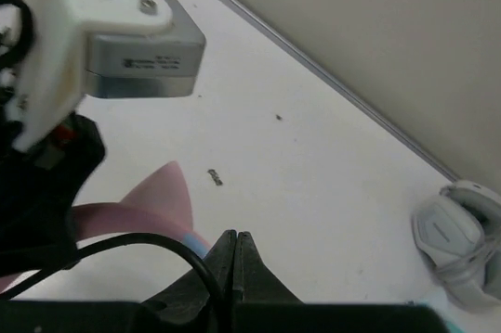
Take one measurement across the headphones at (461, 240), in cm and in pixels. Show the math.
Physical size ≈ 20.3 cm
Endpoints: (456, 181), (468, 306)
Size in the image = √((468 - 456)² + (306 - 181)²) = 126 px
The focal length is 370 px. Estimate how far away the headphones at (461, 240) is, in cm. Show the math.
Distance = focal length × physical size / size in the image = 370 × 20.3 / 126 = 59.6 cm
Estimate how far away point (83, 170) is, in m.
0.154
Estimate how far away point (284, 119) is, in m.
0.615
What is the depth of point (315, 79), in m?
0.686
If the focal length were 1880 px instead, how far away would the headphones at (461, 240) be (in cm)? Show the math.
Distance = focal length × physical size / size in the image = 1880 × 20.3 / 126 = 302.9 cm
